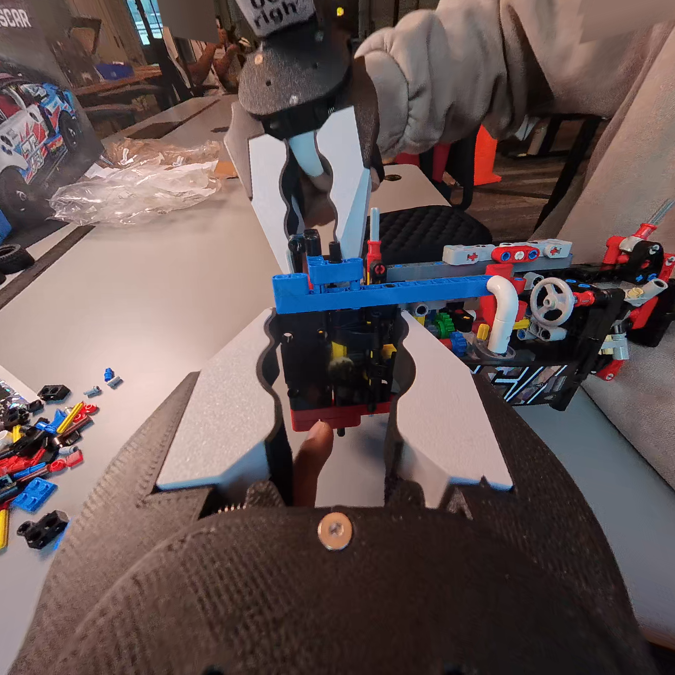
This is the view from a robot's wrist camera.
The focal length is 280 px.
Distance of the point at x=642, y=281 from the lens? Approximately 15.3 cm
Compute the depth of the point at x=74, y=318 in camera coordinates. Approximately 30.6 cm
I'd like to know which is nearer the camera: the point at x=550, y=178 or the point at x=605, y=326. The point at x=605, y=326
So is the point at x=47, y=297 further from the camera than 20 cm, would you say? Yes
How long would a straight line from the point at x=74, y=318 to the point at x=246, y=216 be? Approximately 27.5 cm
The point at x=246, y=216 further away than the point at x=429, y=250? Yes
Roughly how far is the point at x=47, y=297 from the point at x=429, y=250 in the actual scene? Approximately 45.3 cm
